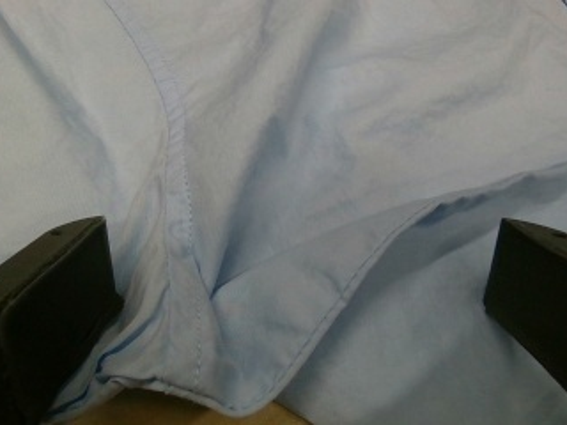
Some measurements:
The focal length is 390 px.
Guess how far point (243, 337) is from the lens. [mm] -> Roughly 82 millimeters.
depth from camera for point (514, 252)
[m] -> 0.081 meters from the camera.
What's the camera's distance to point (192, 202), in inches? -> That's 3.7 inches.
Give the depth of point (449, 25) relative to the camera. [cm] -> Looks like 14.1 centimeters.
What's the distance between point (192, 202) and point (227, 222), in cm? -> I get 1.0 centimeters.
